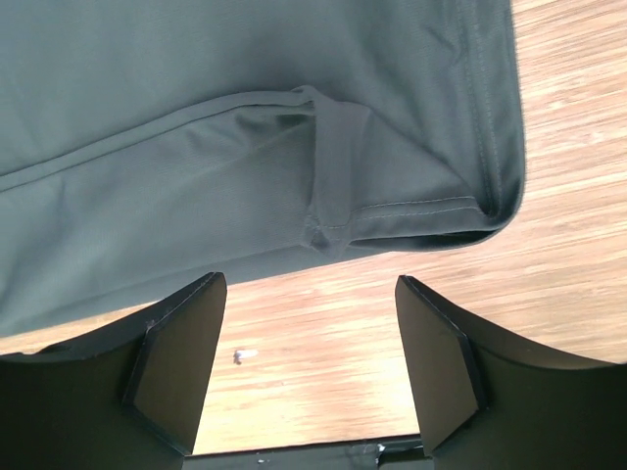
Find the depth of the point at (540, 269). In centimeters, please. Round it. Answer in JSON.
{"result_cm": 22}
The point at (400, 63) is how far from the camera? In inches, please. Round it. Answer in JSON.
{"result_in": 7}
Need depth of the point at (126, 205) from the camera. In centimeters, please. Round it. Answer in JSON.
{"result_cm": 23}
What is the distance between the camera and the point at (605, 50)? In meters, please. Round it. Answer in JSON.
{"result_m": 0.17}
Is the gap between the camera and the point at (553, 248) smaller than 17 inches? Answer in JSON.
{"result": true}
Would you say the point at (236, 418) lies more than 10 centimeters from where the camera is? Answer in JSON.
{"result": true}
